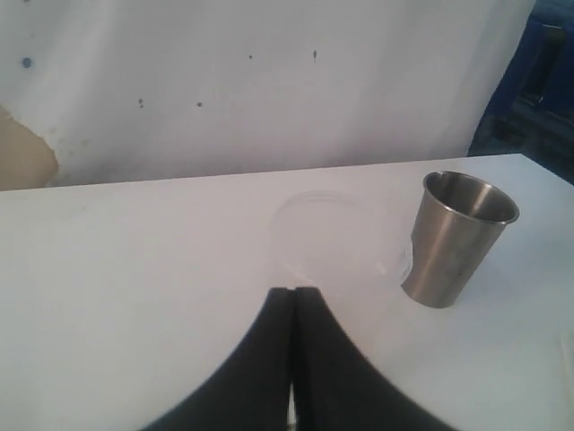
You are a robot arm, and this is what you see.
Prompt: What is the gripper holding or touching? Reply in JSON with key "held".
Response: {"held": null}

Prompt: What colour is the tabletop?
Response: The tabletop is white.

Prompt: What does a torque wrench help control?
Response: How tightly a bolt is turned

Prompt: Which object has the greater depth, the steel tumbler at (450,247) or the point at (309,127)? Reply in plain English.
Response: The point at (309,127) is farther.

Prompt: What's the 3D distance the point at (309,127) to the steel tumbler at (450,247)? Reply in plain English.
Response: Roughly 30.0 cm.

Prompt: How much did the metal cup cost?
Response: The photo can't show what the metal cup cost.

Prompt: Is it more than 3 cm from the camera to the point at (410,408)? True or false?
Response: true

